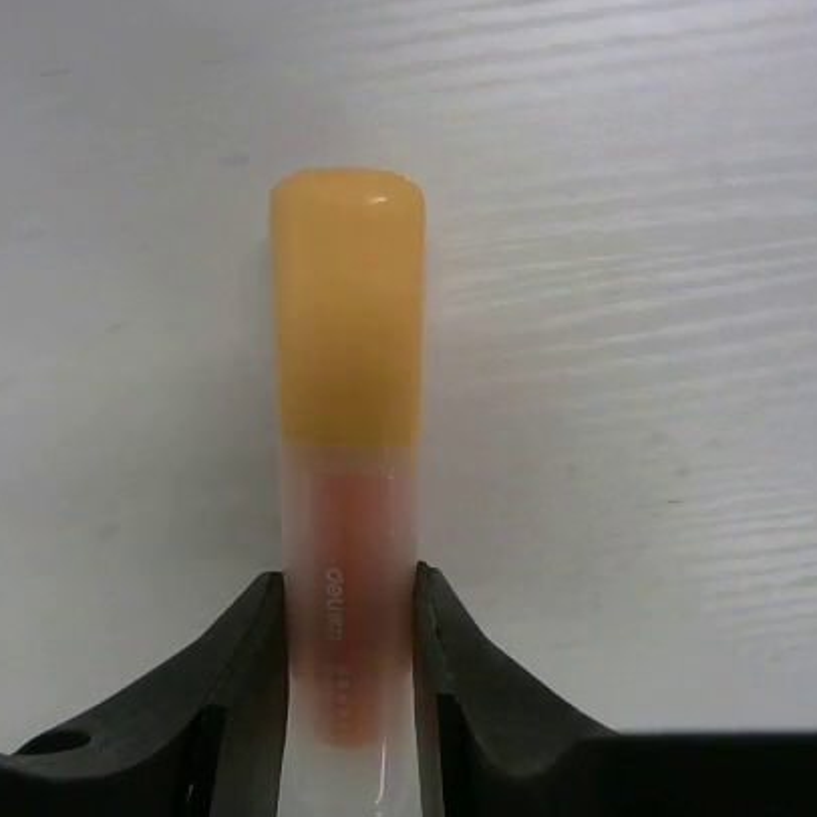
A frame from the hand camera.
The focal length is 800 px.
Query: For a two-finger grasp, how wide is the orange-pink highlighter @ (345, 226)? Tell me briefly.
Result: To fit around the orange-pink highlighter @ (345, 226), the fingers should spread 0.022m.
